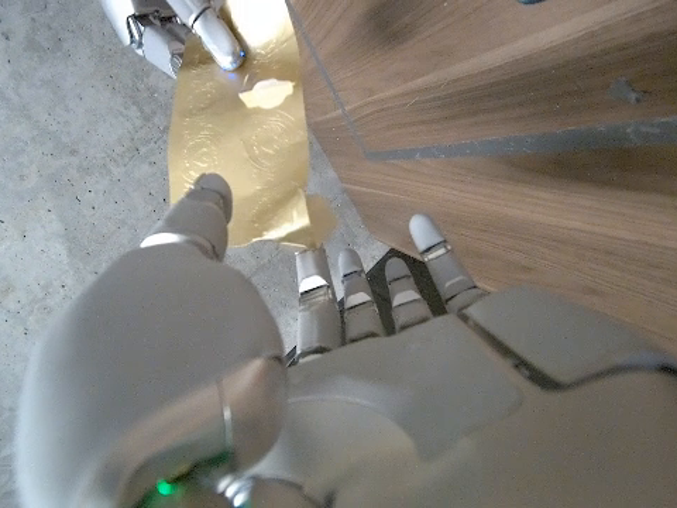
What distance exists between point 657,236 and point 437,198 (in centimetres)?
26.1

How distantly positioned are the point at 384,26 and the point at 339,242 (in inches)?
22.11

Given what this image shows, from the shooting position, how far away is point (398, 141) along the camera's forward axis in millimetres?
500

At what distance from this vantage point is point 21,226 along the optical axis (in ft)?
2.005

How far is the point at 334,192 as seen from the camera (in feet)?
2.816

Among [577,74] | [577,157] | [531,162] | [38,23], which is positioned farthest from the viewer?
[38,23]

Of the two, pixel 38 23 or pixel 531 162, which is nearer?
pixel 531 162

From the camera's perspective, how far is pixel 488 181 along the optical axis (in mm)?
390

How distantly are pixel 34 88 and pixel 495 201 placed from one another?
84.1cm

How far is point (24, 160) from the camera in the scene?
0.594 metres

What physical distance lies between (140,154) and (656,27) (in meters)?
0.783

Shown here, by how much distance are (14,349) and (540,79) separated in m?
1.014

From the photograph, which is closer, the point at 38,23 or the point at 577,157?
the point at 577,157

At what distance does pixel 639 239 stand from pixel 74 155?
2.929ft

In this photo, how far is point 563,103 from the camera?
26.6 cm

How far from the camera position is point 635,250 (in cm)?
29.5

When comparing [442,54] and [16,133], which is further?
[16,133]

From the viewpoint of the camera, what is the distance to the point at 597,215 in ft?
0.994

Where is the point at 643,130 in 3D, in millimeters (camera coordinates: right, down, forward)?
(211, -78, 235)

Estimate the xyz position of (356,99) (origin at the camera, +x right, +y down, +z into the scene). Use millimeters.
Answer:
(27, -234, 528)

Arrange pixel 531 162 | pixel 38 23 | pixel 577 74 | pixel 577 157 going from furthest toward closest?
pixel 38 23 > pixel 531 162 > pixel 577 157 > pixel 577 74

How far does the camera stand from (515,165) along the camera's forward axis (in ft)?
1.126

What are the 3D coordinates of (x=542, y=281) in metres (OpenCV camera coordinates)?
(0.261, 0.033, 0.423)
